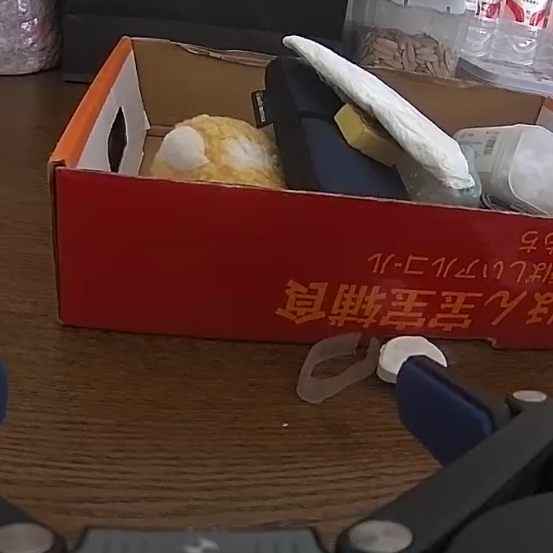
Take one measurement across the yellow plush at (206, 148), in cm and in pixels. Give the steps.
Real span ≈ 5.4 cm
Endpoints: (159, 144), (279, 156)
Apparent span = √((279 - 159)² + (156 - 144)²) = 121 px
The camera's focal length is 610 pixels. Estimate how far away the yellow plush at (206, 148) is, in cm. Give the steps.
Depth = focal length × real span / apparent span = 610 × 5.4 / 121 = 27.2 cm
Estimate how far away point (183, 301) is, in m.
0.234
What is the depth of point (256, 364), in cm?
23.5
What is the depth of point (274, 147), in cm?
27.7
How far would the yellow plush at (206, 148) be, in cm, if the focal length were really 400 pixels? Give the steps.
Depth = focal length × real span / apparent span = 400 × 5.4 / 121 = 17.9 cm
